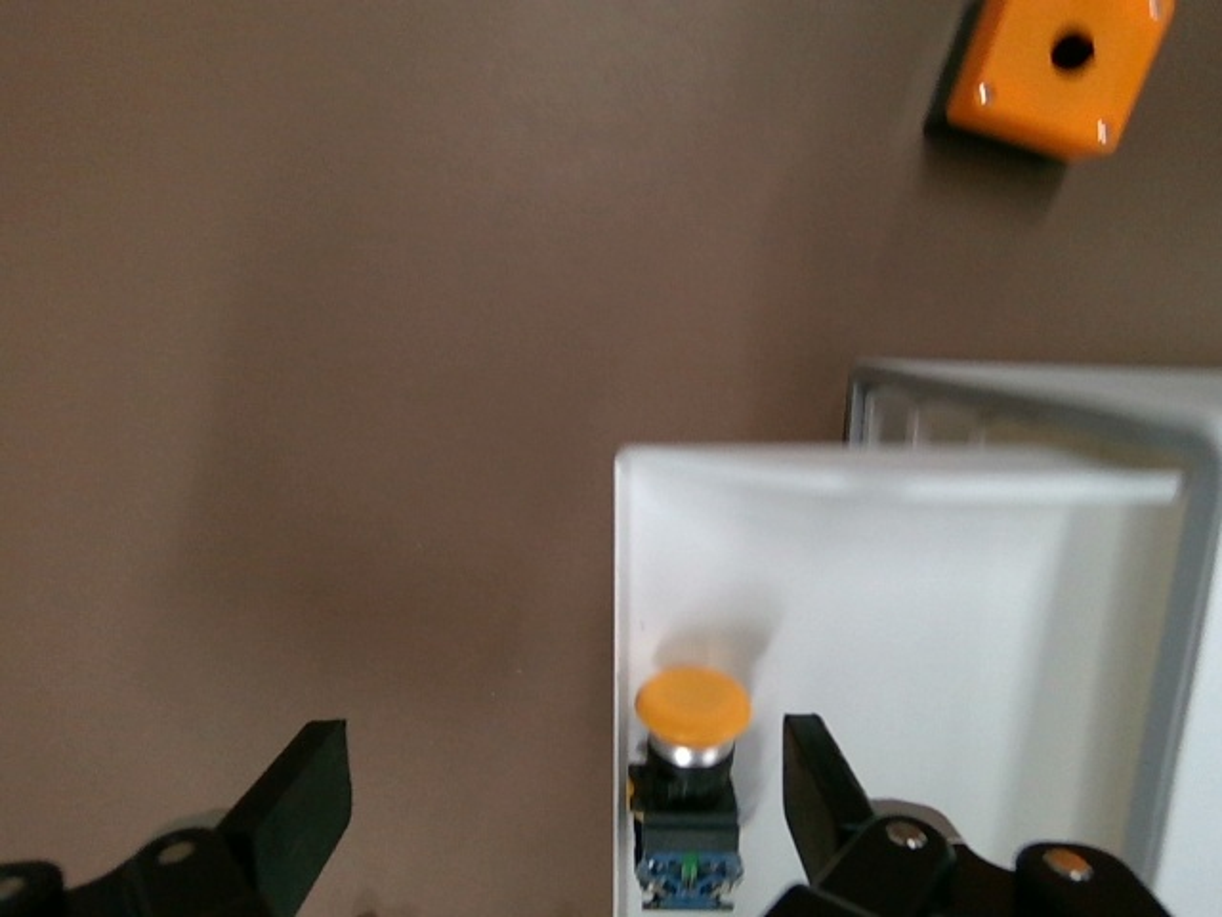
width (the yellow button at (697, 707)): 3.6 cm
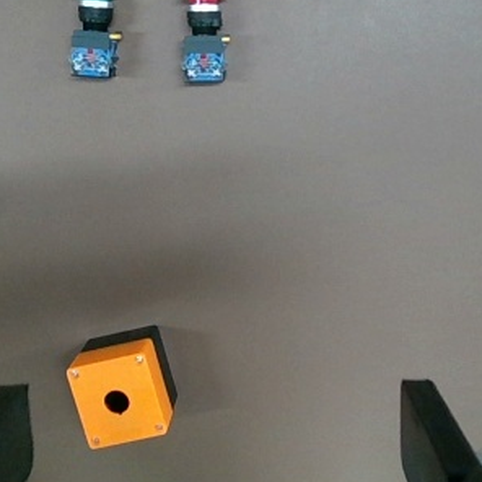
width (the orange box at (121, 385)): 8.7 cm
